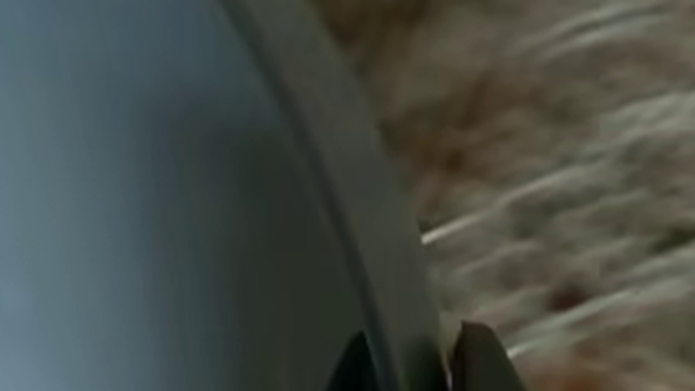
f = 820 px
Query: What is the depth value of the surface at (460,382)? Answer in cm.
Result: I'd estimate 7.7 centimeters.
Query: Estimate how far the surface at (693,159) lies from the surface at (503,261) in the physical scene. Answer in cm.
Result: 9.9 centimeters
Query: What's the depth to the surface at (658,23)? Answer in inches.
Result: Maybe 14.4 inches.
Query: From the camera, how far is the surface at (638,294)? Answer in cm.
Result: I'd estimate 33.9 centimeters.
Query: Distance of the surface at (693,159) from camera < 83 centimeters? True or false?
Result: True.
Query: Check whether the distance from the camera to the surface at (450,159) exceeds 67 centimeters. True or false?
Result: False.
